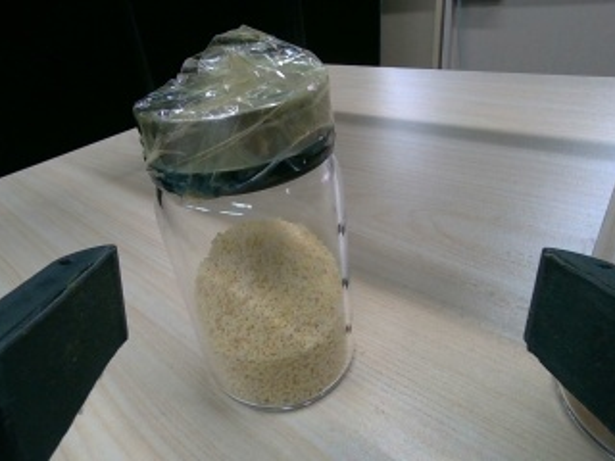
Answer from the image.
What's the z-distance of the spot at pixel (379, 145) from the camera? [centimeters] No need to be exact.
35
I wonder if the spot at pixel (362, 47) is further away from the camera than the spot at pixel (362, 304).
yep
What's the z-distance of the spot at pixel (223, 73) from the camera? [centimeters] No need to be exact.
10
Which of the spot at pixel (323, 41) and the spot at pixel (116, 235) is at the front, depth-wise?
spot at pixel (116, 235)
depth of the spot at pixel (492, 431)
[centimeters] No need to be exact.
14
